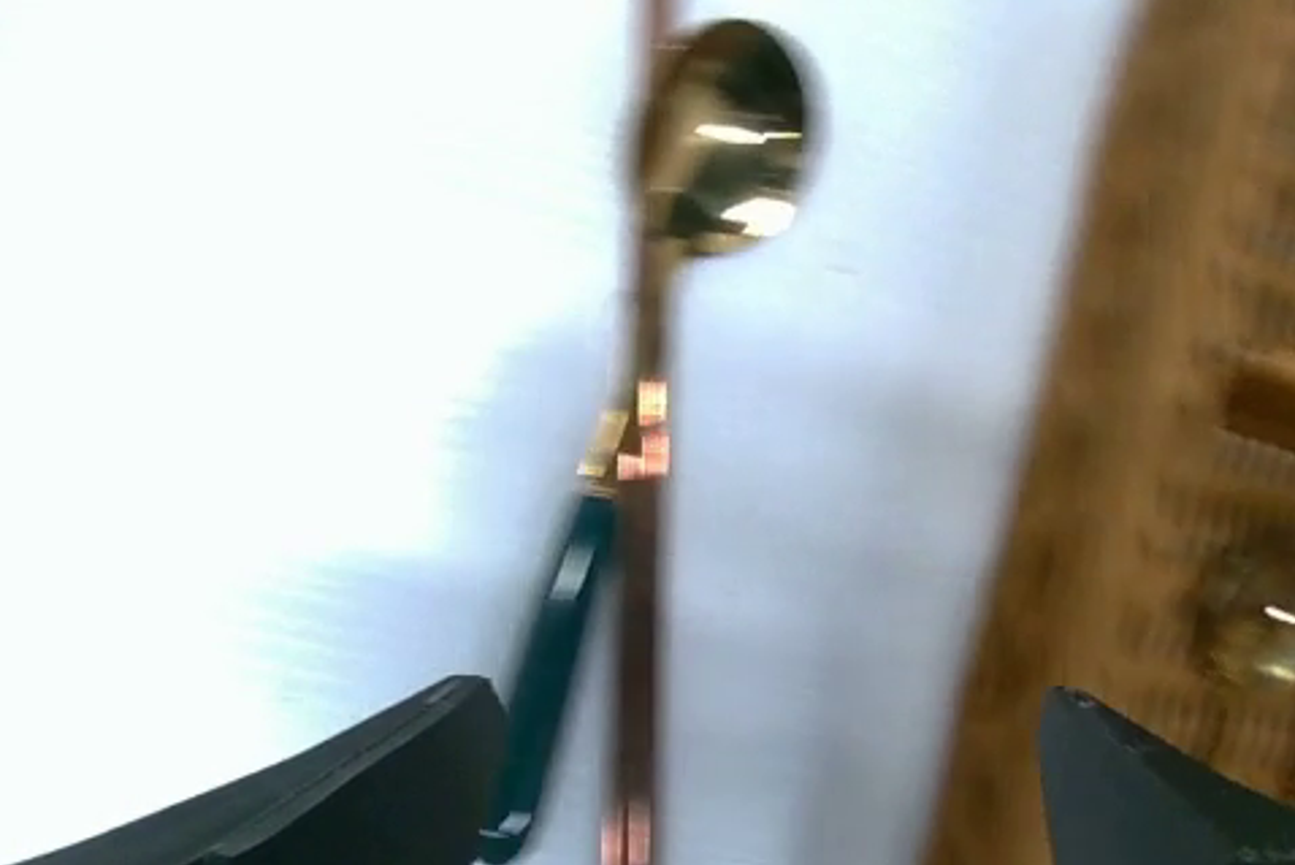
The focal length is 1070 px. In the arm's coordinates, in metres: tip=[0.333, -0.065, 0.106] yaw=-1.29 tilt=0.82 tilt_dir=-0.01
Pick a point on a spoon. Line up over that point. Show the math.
Spoon: at (722, 158)
Going straight down, the gripper lands at: (650, 618)
Gap right in the image ≈ 0.013 m
Gap up in the image ≈ 0.097 m
Image right, in the arm's axes = (cos(yaw), sin(yaw)) = (cos(-1.29), sin(-1.29)) = (0.277, -0.961)
Image up, in the arm's axes = (-sin(yaw), cos(yaw)) = (0.961, 0.277)
Move = gap right × image right + gap up × image up = 0.013 × (0.277, -0.961) + 0.097 × (0.961, 0.277) = (0.097, 0.014) m
New position = tip + move = (0.333, -0.065) + (0.097, 0.014) = (0.430, -0.051) m
Length of the move = √(0.097² + 0.014²) = 0.098 m
Lined up already (within 0.02 m)? 0.098 ≥ 0.02, so no
